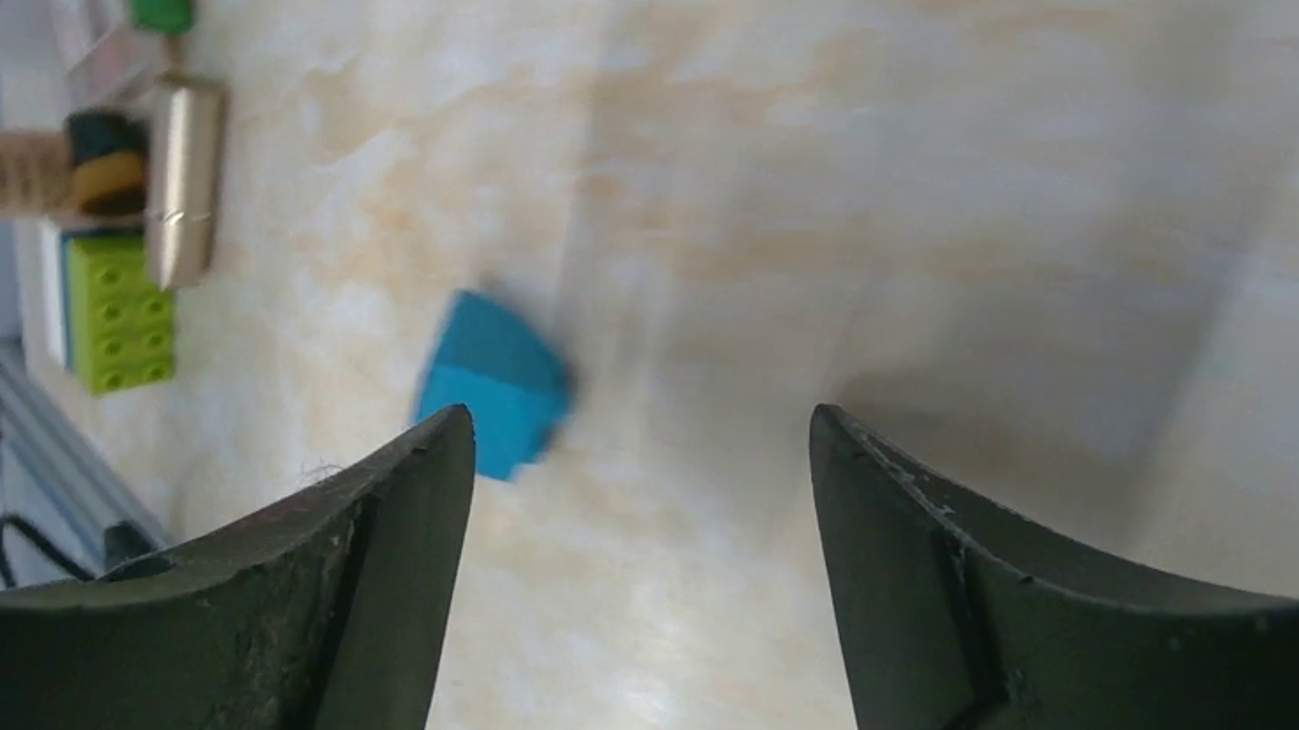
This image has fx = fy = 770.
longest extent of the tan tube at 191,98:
8.0 centimetres
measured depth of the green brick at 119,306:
30.9 centimetres
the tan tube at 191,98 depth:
26.1 centimetres
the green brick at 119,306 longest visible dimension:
6.4 centimetres
